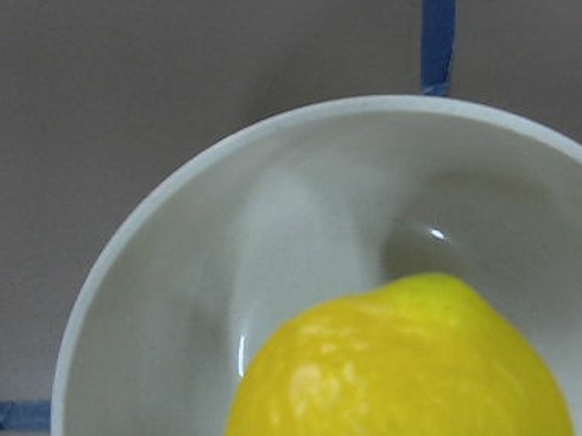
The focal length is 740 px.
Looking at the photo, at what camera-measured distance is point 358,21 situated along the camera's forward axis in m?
0.221

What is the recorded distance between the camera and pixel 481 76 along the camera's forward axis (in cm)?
21.9

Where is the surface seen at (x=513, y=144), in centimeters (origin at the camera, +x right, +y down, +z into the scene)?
(4.8, -1.6, 15.9)

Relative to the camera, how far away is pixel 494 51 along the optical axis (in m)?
0.218

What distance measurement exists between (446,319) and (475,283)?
67 millimetres

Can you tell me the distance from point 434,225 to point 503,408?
93 millimetres

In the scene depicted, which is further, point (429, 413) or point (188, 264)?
point (188, 264)

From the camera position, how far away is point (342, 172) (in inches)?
7.75

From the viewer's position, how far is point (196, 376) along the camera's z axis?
21.4 centimetres

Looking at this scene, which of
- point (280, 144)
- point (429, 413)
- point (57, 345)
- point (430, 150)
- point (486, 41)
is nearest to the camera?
point (429, 413)

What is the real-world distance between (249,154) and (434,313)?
2.14 inches

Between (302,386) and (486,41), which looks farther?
(486,41)

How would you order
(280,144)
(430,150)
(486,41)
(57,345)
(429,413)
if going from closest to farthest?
(429,413), (280,144), (430,150), (486,41), (57,345)

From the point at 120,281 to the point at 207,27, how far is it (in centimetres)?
9.2

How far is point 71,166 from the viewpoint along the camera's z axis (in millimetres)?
233

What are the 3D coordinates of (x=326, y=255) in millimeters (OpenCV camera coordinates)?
(11, 11, 222)

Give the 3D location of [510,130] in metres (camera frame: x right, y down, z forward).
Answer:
(0.046, -0.018, 0.151)

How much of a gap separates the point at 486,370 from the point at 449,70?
0.349 ft

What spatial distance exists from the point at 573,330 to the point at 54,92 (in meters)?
0.170

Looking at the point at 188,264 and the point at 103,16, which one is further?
the point at 103,16

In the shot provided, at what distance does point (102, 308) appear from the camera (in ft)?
0.548

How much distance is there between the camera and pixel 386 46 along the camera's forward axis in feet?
0.725

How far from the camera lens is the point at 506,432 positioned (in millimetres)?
134
